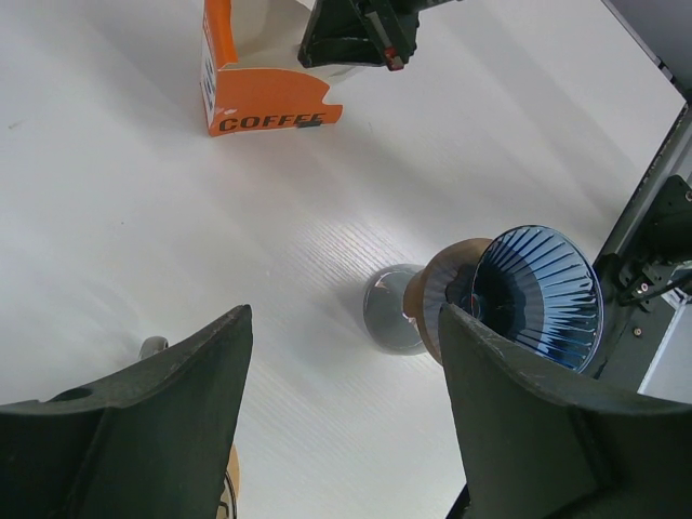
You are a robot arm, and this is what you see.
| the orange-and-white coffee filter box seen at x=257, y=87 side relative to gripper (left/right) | Left |
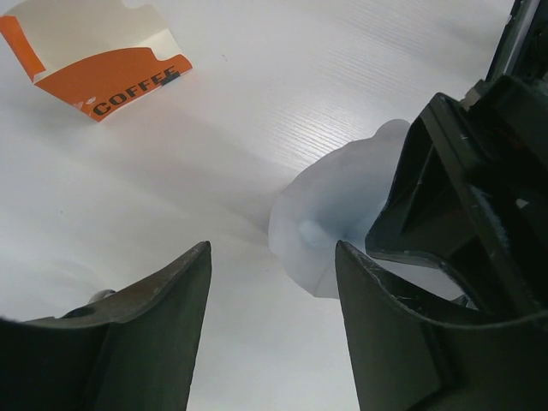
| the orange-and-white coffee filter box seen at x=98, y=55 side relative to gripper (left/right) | Left |
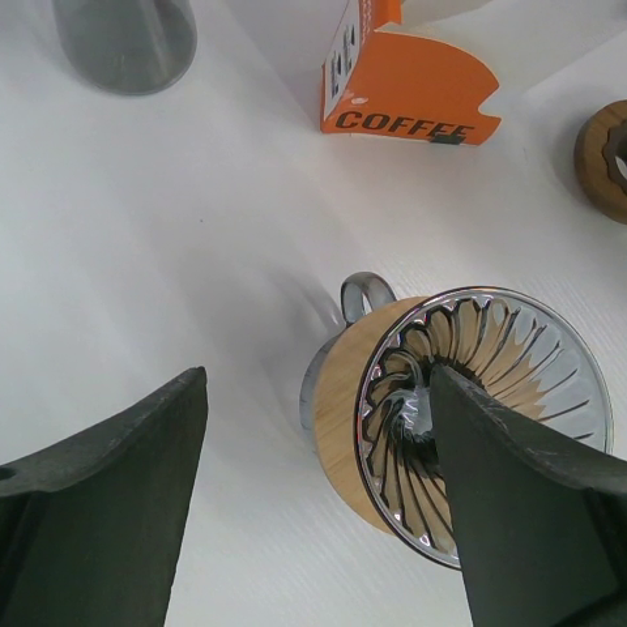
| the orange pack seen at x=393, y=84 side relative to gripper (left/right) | Right |
